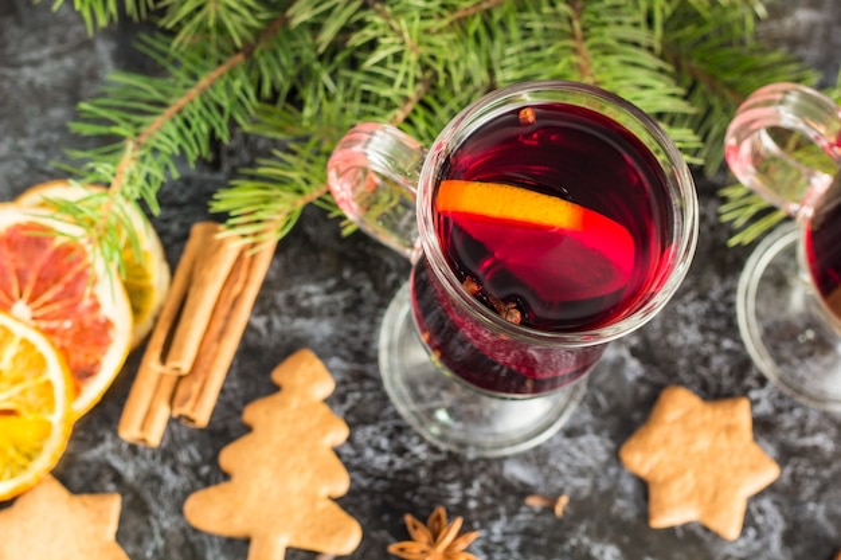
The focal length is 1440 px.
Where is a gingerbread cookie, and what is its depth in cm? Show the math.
Pixel: (699, 461)
Edges: (654, 404), (743, 520)
Size in pixels = sqrt((743 - 654)^2 + (520 - 404)^2) = 146 px
True size ≈ 5.2 cm
Distance from the camera = focal length * true size / size in pixels = 1440 * 5.2 / 146 = 51.3 cm
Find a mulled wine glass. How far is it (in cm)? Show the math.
Pixel: (516, 253)
Edges: (419, 430), (605, 91)
Size in pixels = sqrt((605 - 419)^2 + (430 - 91)^2) = 387 px
True size ≈ 11.2 cm
Distance from the camera = focal length * true size / size in pixels = 1440 * 11.2 / 387 = 41.7 cm
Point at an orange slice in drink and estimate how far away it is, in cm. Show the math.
Pixel: (543, 238)
Edges: (438, 192), (630, 277)
Size in pixels = sqrt((630 - 438)^2 + (277 - 192)^2) = 210 px
True size ≈ 6.0 cm
Distance from the camera = focal length * true size / size in pixels = 1440 * 6.0 / 210 = 41.1 cm
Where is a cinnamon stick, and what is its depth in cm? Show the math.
Pixel: (157, 345)
Edges: (133, 442), (203, 222)
Size in pixels = sqrt((203 - 133)^2 + (442 - 222)^2) = 231 px
True size ≈ 8.3 cm
Distance from the camera = focal length * true size / size in pixels = 1440 * 8.3 / 231 = 51.7 cm
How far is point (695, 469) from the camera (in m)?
0.52
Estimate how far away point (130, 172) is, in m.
0.47
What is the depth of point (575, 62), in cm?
46.5
